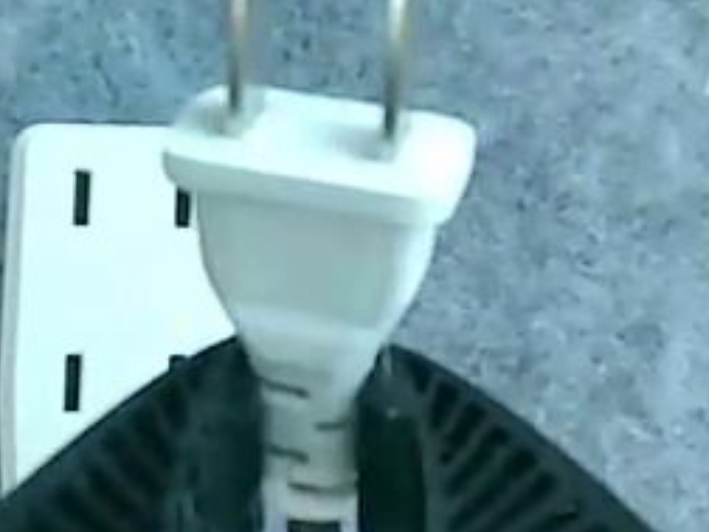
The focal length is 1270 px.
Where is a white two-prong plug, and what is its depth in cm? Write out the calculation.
Pixel: (324, 198)
Opposite edges: (192, 196), (423, 275)
Size in pixels = √((423 − 192)² + (275 − 196)²) = 244 px
Real size ≈ 2.1 cm
Depth = focal length × real size / size in pixels = 1270 × 2.1 / 244 = 10.9 cm
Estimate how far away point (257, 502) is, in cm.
11.6
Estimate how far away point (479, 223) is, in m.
0.173
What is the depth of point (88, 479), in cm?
10.0
